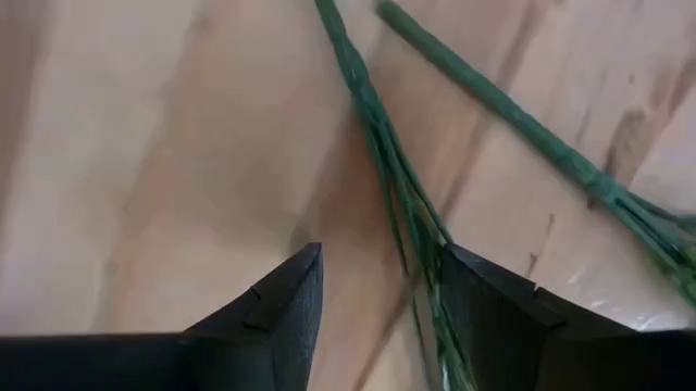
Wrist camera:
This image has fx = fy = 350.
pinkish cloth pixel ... Not found.
